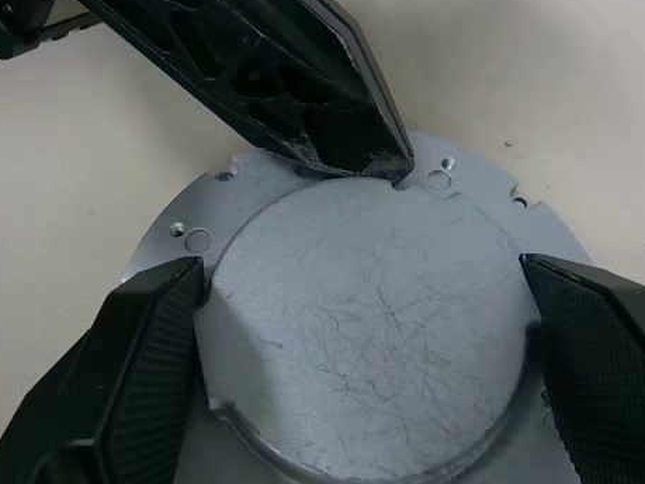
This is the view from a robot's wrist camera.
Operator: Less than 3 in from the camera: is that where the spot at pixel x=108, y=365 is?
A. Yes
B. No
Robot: A.
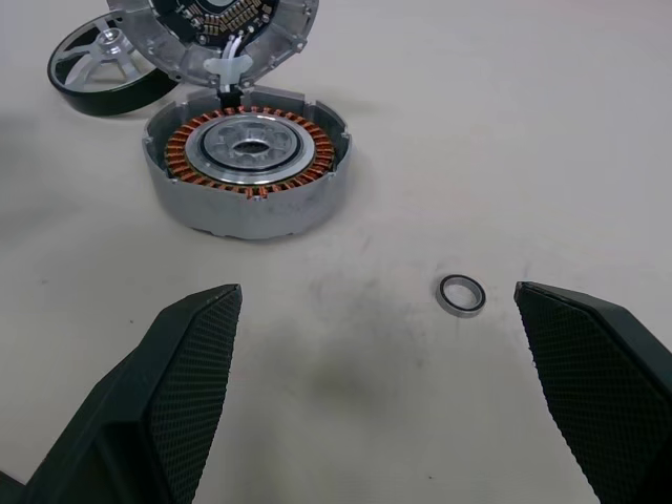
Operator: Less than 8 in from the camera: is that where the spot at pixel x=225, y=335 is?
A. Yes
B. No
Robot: A.
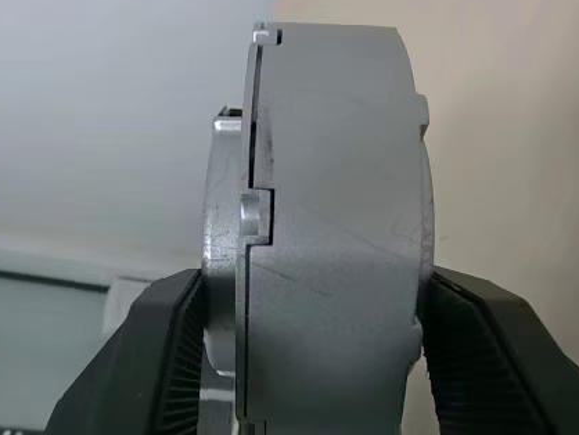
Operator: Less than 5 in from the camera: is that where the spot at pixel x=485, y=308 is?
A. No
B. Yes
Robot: B.
